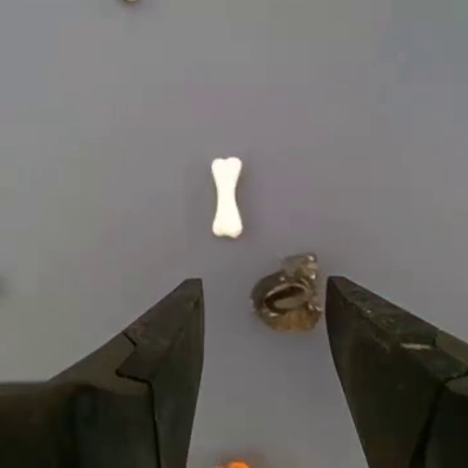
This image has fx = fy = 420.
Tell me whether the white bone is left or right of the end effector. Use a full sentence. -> From the hand's current position, the white bone is to the left.
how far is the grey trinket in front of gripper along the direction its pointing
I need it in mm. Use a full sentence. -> The axial distance from the jaws to the grey trinket is 14 mm.
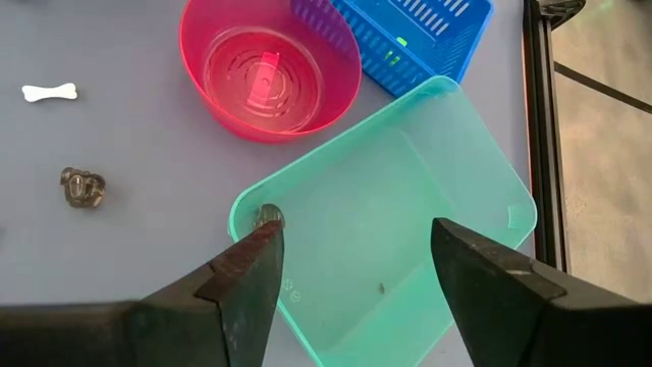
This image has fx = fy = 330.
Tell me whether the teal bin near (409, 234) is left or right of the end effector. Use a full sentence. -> From the hand's current position, the teal bin is to the right.
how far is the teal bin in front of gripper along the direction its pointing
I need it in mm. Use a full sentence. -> The axial distance from the jaws to the teal bin is 139 mm.
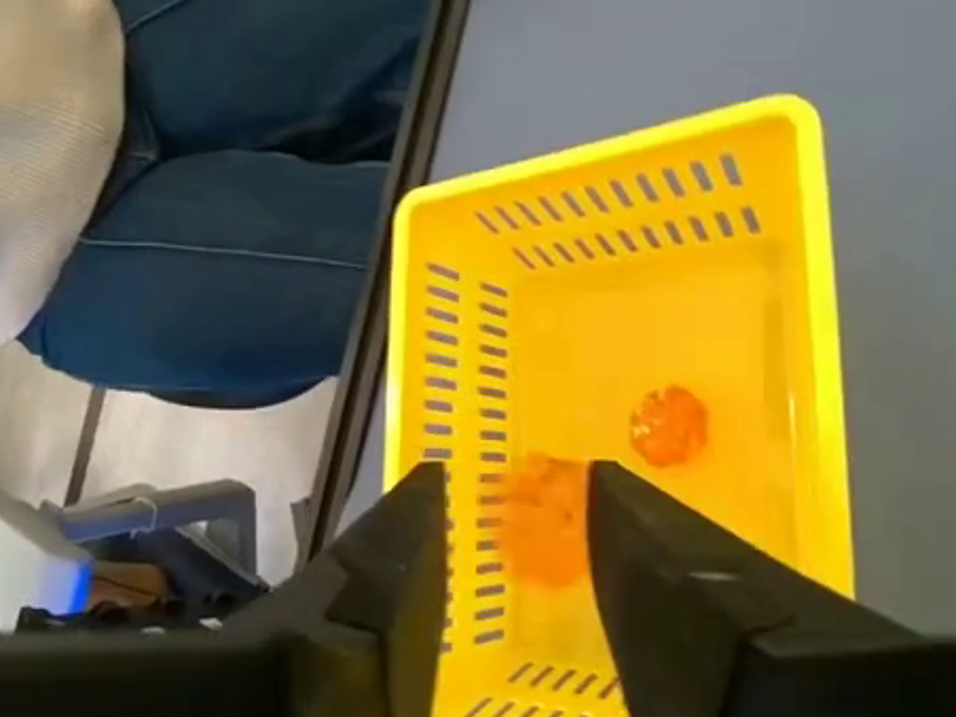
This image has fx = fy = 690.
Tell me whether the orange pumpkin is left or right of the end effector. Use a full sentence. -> From the hand's current position, the orange pumpkin is to the right.
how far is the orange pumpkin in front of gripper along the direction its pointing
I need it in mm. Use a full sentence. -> The axial distance from the jaws to the orange pumpkin is 93 mm.
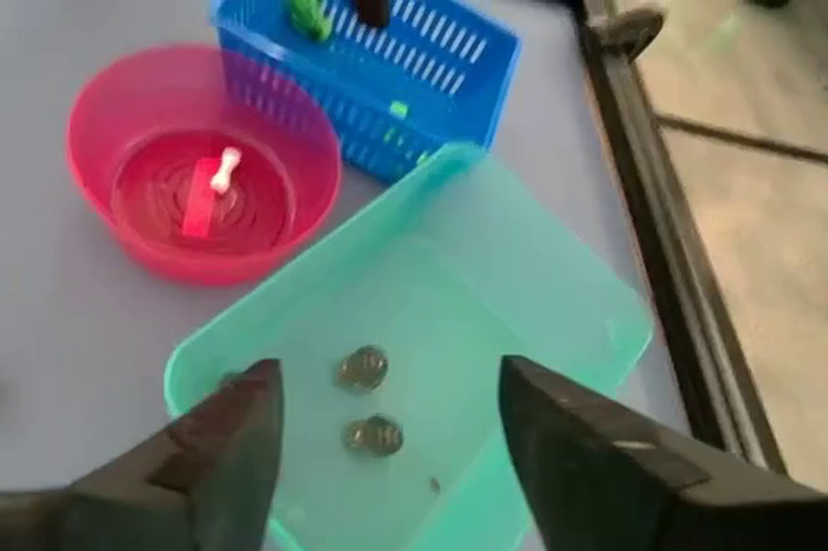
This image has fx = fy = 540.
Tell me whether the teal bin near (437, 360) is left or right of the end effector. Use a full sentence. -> From the hand's current position, the teal bin near (437, 360) is to the right.
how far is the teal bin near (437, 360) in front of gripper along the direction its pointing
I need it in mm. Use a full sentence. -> The axial distance from the jaws to the teal bin near (437, 360) is 152 mm.
